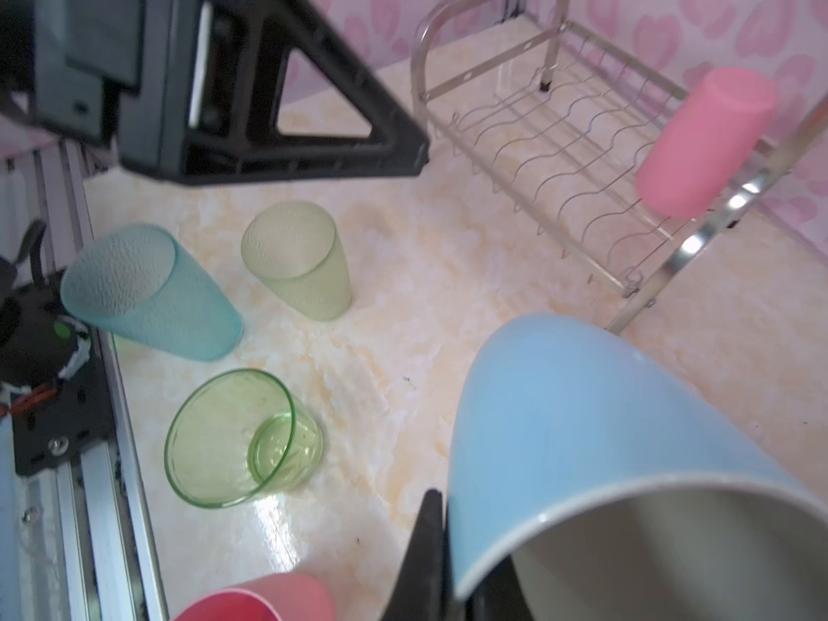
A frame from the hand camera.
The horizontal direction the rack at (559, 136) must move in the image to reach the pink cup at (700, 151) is right.
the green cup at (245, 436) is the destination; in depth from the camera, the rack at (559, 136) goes closer
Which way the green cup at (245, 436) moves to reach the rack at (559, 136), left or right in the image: right.
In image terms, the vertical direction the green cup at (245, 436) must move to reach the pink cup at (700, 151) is up.
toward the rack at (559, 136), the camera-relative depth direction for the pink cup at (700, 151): farther
